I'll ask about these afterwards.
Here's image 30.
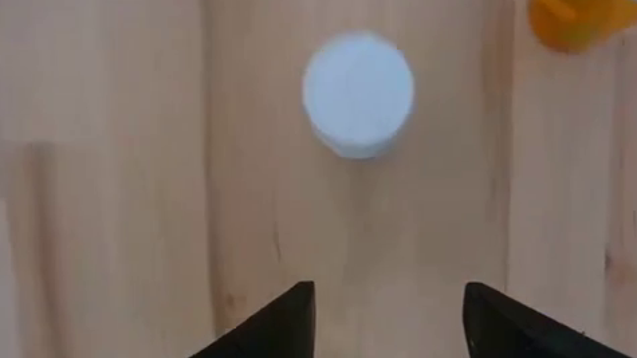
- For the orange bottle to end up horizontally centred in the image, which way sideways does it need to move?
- left
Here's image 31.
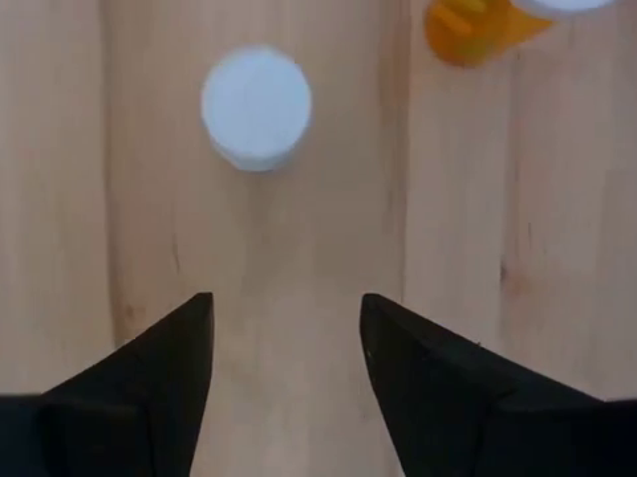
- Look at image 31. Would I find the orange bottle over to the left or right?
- right
